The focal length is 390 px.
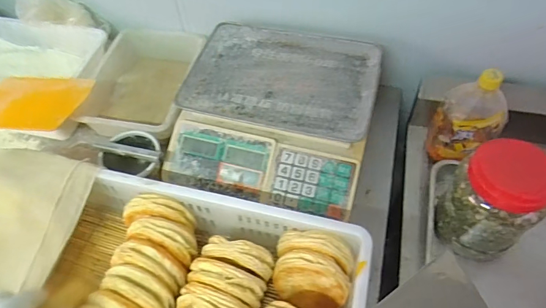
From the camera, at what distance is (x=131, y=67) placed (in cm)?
91.9

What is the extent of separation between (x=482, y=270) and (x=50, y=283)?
0.708m

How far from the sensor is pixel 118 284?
50.3cm

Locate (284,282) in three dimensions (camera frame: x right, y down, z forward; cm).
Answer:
(1.6, 18.4, 55.4)

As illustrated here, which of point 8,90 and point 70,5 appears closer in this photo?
point 8,90

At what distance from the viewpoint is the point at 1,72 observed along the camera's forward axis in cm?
100.6

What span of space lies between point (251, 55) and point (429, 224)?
461 millimetres

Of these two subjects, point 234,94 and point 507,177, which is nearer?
point 507,177

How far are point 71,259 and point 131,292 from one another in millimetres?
205

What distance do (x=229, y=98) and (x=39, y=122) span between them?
37.6 centimetres

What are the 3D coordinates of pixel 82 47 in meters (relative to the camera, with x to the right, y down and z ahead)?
(-0.445, -0.249, 0.904)

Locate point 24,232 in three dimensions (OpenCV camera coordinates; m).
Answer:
(-0.365, 0.116, 0.564)

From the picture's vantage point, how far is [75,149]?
833mm

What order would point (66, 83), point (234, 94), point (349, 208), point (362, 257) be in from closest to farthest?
point (362, 257) → point (349, 208) → point (234, 94) → point (66, 83)

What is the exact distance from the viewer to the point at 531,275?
0.630 metres

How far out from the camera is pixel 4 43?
1.022m

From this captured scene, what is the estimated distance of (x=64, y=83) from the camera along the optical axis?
0.785m

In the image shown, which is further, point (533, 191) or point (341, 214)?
point (341, 214)

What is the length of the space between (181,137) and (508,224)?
540 mm

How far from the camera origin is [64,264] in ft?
2.075

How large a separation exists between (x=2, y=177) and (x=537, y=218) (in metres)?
0.795

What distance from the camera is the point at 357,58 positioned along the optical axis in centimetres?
75.0

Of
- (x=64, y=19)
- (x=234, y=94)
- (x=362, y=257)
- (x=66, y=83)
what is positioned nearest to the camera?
(x=362, y=257)
